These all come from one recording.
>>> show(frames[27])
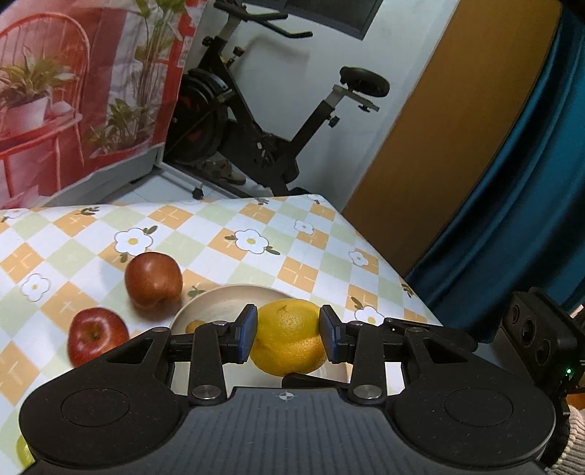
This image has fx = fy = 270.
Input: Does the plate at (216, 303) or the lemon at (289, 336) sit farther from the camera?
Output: plate
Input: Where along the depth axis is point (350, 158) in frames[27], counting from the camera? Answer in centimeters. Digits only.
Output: 133.5
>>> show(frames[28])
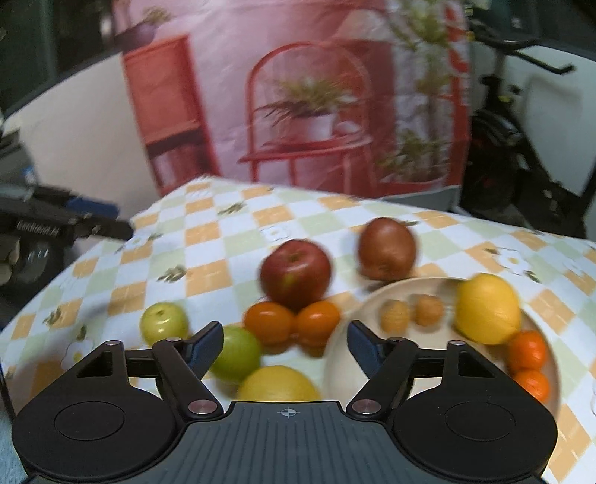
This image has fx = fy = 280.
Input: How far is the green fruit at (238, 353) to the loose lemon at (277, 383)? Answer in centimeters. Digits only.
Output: 4.8
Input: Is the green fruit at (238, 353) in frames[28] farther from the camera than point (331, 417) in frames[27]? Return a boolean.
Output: true
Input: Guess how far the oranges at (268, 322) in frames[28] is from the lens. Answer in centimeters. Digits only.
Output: 21.7
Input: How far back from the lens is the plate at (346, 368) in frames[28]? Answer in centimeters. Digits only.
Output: 19.2
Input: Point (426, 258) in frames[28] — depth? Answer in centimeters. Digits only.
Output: 29.6
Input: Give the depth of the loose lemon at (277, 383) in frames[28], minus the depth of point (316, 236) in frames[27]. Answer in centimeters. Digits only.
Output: -35.2
